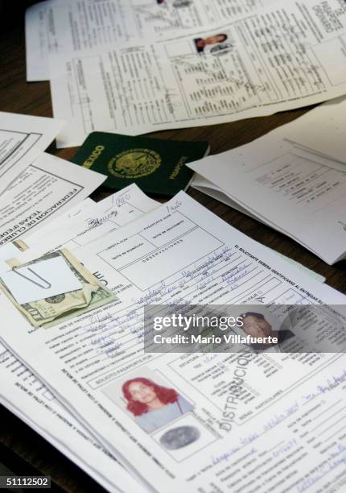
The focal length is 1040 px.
Q1. Can you measure the silver paper clip @ (30, 279) to the green mexican passport @ (141, 161), in mm? Reply in plain English.
A1. The Euclidean distance from the silver paper clip @ (30, 279) to the green mexican passport @ (141, 161) measures 201 mm.

Q2. Would you mind estimating how wide the silver paper clip @ (30, 279) is, in mm? Reply in plain English.
A2. To grasp the silver paper clip @ (30, 279), the gripper must open about 9 mm.

Q3. real length of the silver paper clip @ (30, 279), in mm? Reply in plain English.
A3. Lengthwise, the silver paper clip @ (30, 279) comes in at around 34 mm.

Q4. Which of the silver paper clip @ (30, 279) and the green mexican passport @ (141, 161) is the camera farther from? Reply in plain English.
A4. Comparing the silver paper clip @ (30, 279) with the green mexican passport @ (141, 161), the object at greater depth is the green mexican passport.

